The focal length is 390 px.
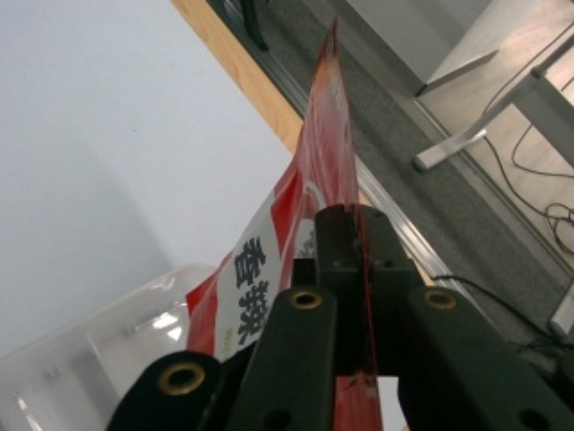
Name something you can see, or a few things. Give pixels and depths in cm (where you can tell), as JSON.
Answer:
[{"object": "packet", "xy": [330, 169]}, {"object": "tub", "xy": [70, 358], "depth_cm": 28.0}]

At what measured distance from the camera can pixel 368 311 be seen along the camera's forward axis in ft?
0.255

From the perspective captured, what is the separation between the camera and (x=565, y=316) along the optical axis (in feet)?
4.404

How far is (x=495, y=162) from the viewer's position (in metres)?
1.685

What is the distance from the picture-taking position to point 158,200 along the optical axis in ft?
1.163

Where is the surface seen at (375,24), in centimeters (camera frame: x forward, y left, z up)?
(165.0, -38.4, 82.4)

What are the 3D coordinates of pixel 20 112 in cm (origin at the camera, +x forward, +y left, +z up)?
(35.0, 22.8, 8.9)

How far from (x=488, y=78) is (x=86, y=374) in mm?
2245

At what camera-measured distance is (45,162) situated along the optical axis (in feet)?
1.106

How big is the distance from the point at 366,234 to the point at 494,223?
1617 millimetres

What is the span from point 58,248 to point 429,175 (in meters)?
1.402

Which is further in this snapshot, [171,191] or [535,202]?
[535,202]

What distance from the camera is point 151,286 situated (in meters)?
0.307

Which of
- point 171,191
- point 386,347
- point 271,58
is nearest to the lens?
point 386,347

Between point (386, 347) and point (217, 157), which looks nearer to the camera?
point (386, 347)

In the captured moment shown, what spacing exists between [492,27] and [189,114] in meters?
1.678

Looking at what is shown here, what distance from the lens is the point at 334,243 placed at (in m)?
0.091

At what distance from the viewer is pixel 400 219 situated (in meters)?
1.332
